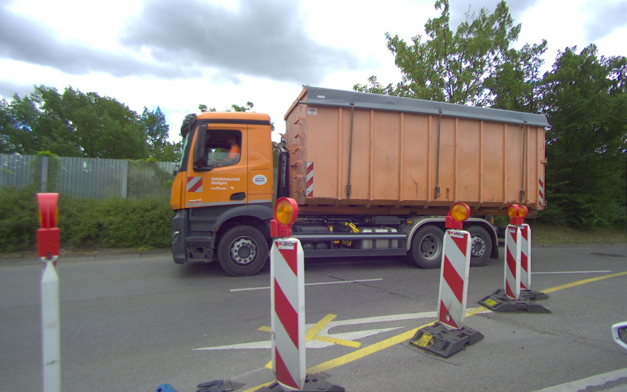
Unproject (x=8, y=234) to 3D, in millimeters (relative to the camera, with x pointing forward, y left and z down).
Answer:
(8009, 7672, 858)

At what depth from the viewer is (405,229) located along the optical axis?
734 cm

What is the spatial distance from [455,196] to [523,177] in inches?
86.7

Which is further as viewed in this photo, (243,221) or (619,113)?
(619,113)

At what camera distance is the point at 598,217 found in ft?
47.6

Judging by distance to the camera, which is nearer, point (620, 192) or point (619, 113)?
point (619, 113)

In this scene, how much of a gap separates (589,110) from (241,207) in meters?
14.7

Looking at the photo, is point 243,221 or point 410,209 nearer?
point 243,221

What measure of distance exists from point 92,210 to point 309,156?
6.23 m

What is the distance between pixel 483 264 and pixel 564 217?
11.5 metres

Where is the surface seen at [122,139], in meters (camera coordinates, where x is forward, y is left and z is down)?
(26.40, 15.87, -4.67)

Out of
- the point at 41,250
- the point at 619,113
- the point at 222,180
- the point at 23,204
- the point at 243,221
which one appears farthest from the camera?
the point at 619,113

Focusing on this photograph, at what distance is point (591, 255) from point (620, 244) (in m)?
4.16

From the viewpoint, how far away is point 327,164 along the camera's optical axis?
6908 mm

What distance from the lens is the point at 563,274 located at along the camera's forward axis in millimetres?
6791

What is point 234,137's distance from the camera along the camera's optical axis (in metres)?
8.22

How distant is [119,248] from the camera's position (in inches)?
319

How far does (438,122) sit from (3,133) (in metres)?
31.5

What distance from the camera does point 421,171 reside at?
7501mm

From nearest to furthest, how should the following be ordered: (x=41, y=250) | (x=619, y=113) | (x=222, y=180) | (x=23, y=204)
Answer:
(x=222, y=180), (x=41, y=250), (x=23, y=204), (x=619, y=113)

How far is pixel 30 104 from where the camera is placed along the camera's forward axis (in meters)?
24.5

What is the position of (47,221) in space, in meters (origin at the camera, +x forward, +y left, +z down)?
(8.25, 6.88, 0.58)

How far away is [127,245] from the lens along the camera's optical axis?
8415 mm
